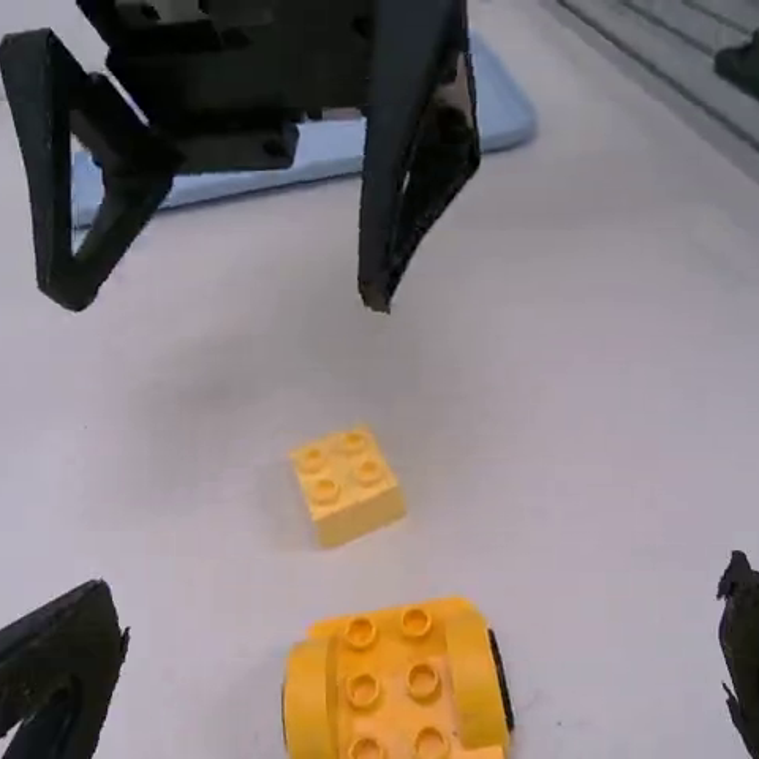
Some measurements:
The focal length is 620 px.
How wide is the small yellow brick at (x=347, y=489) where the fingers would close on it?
3.2 centimetres.
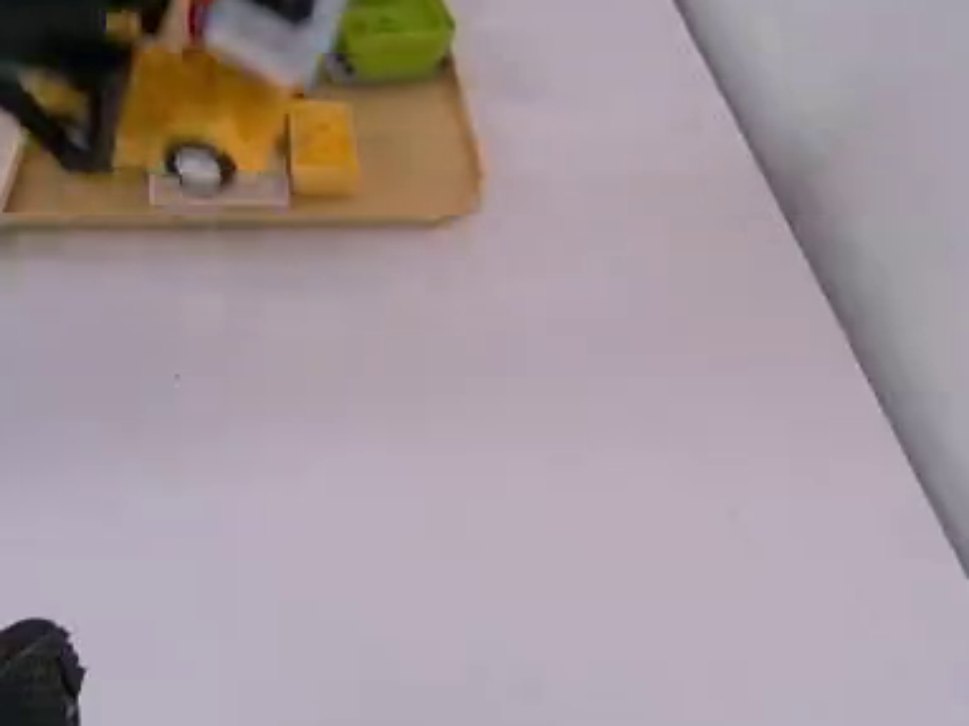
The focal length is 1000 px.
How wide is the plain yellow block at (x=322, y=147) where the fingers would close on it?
3.5 centimetres.
